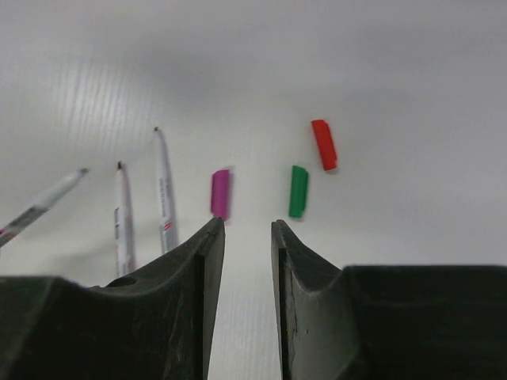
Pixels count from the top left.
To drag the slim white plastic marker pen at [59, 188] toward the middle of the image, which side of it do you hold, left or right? right
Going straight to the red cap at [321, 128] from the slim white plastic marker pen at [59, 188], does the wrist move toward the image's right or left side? right
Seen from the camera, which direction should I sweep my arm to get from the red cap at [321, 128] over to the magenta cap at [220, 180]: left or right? left
